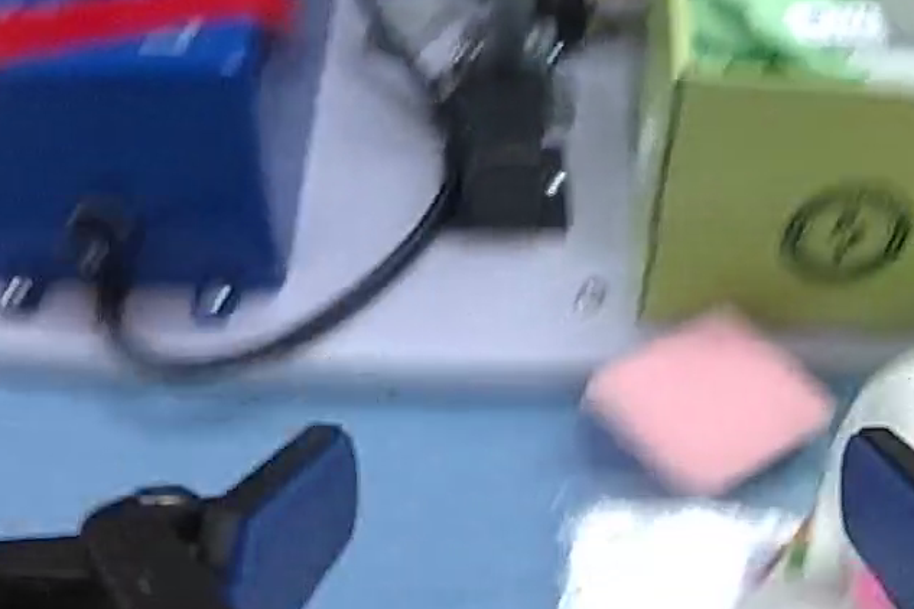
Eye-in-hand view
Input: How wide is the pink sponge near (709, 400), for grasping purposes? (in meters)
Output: 0.044 m
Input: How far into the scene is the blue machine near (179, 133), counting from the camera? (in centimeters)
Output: 25.2 cm
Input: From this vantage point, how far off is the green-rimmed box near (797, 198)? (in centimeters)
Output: 26.9 cm
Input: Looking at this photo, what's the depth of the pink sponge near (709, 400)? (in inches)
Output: 10.7 in
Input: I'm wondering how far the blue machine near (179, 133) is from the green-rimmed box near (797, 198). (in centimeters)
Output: 15.6 cm
